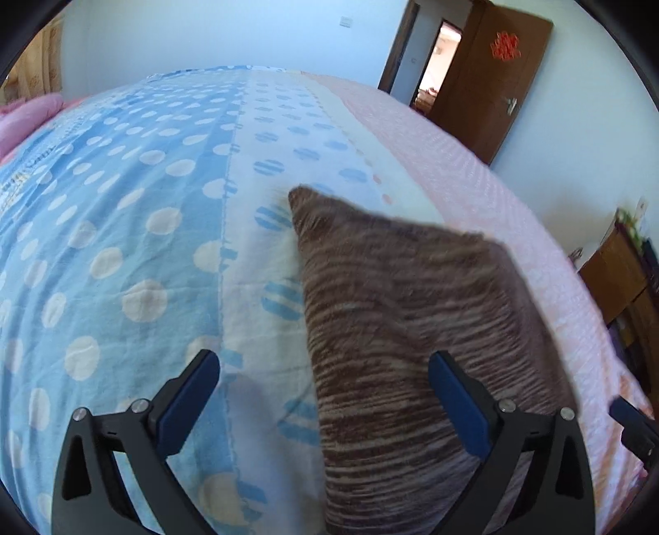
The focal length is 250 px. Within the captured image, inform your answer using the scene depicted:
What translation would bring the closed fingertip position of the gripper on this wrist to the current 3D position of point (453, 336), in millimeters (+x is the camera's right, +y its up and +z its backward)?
(85, -2, -14)

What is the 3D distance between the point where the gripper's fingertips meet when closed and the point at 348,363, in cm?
2.7

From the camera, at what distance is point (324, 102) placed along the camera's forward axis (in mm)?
464

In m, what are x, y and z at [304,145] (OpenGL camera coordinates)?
(-0.022, 0.169, -0.281)

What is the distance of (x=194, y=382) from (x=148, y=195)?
7.20 inches

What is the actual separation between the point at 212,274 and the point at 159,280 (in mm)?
37

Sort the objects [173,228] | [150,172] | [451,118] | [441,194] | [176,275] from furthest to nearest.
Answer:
[451,118] > [441,194] > [150,172] > [173,228] > [176,275]

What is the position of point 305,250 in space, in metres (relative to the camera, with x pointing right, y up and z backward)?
(-0.010, 0.018, -0.150)

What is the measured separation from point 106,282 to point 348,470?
0.181 meters

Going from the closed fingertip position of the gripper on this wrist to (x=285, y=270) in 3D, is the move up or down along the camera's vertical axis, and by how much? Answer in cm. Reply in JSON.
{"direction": "up", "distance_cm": 4.1}

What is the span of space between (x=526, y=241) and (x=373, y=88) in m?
1.010

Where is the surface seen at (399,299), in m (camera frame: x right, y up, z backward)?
(0.046, -0.011, -0.146)

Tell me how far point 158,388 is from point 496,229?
0.387 meters

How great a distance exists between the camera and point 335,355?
10.9 cm

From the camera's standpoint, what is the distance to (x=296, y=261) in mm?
169

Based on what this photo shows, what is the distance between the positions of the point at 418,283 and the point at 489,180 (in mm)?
454

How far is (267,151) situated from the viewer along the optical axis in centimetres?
25.0

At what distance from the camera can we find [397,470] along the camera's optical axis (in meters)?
0.087

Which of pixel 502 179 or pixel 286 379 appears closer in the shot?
pixel 286 379

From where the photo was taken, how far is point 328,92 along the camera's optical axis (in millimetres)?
550

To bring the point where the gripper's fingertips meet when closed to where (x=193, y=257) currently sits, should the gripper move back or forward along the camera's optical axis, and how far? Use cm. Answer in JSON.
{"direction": "forward", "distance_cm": 2.1}

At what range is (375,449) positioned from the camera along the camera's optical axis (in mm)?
90

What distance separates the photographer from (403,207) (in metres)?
0.247

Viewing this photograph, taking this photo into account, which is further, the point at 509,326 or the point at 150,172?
the point at 150,172

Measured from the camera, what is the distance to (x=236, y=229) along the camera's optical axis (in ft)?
0.570

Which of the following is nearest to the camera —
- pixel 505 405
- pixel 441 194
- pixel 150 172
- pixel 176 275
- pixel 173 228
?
pixel 505 405

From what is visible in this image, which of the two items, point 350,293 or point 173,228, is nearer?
point 350,293
